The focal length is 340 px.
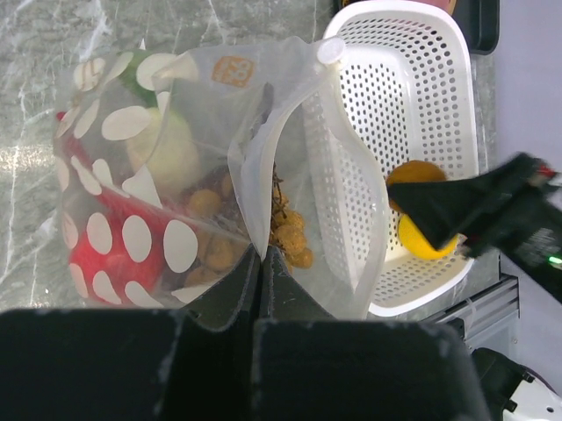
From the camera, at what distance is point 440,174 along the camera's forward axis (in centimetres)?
34.2

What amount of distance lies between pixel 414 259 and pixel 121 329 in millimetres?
540

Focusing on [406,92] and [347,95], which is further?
[406,92]

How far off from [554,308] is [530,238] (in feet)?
1.792

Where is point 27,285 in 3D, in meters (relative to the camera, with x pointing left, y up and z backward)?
(0.228, -0.066, -0.307)

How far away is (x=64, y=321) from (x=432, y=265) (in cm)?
53.2

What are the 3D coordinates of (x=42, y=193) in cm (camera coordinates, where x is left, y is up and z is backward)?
(21.4, 1.8, -30.7)

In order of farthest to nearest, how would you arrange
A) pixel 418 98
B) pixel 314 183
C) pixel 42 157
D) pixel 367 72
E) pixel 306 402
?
1. pixel 418 98
2. pixel 367 72
3. pixel 314 183
4. pixel 42 157
5. pixel 306 402

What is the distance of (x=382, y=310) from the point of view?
1.346 ft

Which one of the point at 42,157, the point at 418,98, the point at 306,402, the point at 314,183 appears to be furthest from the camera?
the point at 418,98

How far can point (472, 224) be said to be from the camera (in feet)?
0.962

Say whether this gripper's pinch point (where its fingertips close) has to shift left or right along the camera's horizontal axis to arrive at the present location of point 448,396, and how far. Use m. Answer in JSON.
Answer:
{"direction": "right", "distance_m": 0.020}

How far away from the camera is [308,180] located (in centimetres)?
43.9

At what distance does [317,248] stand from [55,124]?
317 mm

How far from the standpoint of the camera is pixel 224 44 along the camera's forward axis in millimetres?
374

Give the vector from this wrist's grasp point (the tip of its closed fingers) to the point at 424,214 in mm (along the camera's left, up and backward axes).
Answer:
(-138, 16, -162)

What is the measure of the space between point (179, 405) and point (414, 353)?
0.026m

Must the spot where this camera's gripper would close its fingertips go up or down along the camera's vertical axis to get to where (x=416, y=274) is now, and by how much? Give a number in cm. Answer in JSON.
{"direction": "down", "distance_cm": 7.1}

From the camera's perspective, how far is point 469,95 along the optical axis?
1.475 ft

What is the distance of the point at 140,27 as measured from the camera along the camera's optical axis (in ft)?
1.096

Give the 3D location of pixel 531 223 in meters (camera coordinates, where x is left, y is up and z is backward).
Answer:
(-0.198, -0.008, -0.267)

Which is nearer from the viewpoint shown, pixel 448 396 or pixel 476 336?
pixel 448 396

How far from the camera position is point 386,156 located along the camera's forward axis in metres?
0.499

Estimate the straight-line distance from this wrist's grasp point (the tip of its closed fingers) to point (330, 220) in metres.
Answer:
0.264

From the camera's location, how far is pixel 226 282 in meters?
0.099
